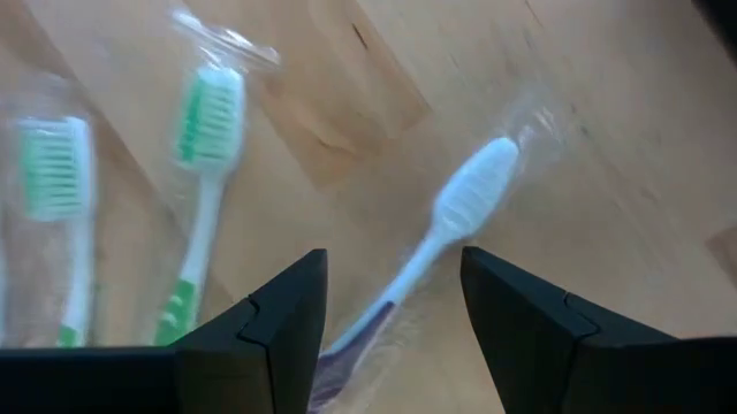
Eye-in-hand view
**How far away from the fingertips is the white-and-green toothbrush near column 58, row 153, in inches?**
4.4 inches

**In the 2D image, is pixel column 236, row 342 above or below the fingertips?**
below

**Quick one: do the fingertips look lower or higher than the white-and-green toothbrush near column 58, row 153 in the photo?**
lower

